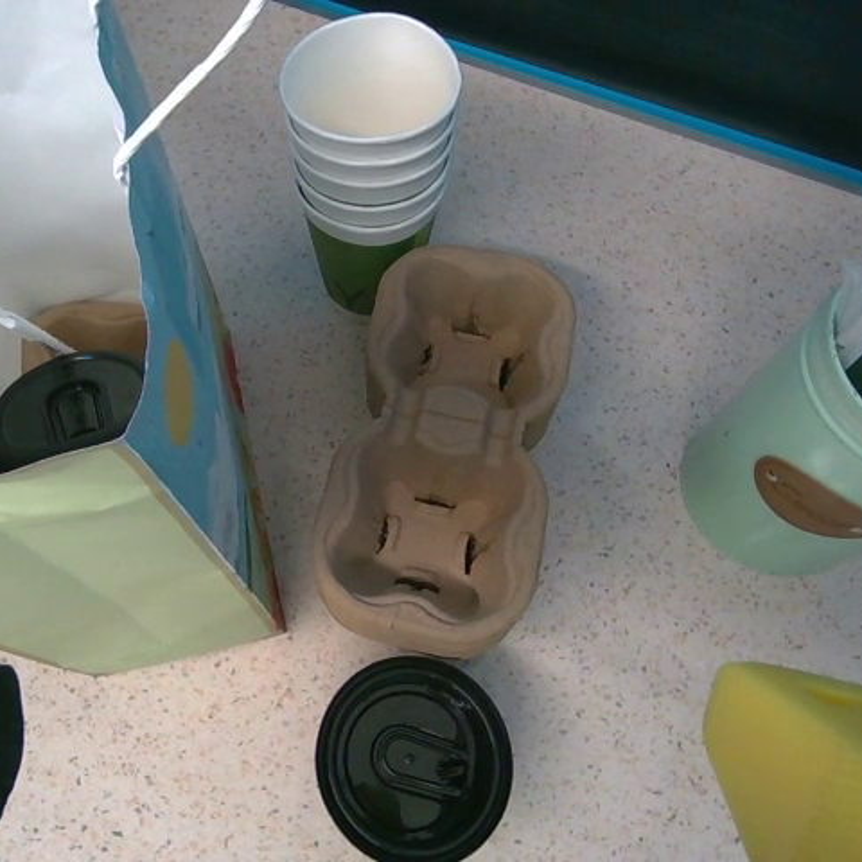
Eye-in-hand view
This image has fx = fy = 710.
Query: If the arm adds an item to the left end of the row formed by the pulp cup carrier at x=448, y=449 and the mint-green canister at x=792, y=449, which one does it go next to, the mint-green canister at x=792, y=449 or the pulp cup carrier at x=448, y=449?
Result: The pulp cup carrier
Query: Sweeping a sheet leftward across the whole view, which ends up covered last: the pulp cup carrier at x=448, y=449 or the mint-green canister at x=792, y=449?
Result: The pulp cup carrier
